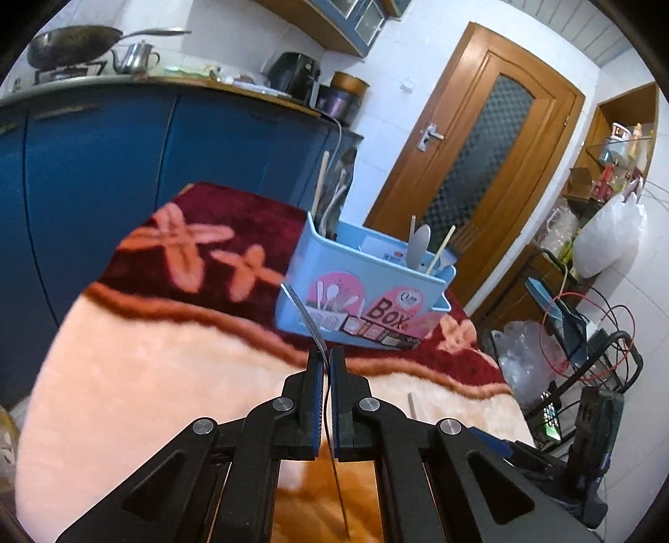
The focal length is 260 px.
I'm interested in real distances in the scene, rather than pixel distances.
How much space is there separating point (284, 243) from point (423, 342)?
257mm

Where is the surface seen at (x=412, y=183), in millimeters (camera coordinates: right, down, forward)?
(474, -585, 1341)

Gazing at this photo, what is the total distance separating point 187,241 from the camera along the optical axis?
290mm

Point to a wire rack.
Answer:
(585, 375)

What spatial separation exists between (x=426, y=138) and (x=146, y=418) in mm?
1551

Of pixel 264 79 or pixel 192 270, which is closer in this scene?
pixel 192 270

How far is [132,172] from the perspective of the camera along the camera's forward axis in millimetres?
443

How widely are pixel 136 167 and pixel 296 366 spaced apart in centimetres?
60.5

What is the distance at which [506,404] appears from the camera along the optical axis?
0.30 m

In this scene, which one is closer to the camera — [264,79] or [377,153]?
[264,79]

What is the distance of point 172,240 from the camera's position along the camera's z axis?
0.909ft

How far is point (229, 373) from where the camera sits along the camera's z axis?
0.624 feet

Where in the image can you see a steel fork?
(308, 313)

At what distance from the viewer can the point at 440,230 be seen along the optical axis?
1.42 m

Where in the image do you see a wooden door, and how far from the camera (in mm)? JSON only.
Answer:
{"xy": [480, 168], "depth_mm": 1168}

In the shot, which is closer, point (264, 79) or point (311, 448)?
point (311, 448)

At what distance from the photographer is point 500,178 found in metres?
1.15

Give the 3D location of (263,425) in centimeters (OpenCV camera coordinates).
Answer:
(-2.0, 4.2, 6.8)

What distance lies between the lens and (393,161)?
4.640 ft

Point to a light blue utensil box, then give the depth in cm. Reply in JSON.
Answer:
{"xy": [364, 293], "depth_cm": 23.5}

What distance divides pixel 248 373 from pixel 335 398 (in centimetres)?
13.5
